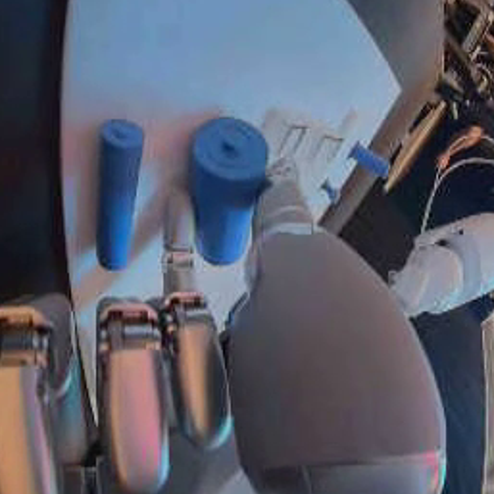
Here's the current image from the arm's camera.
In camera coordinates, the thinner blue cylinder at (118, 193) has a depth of 8 centimeters.
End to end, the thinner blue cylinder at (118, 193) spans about 5 centimeters.
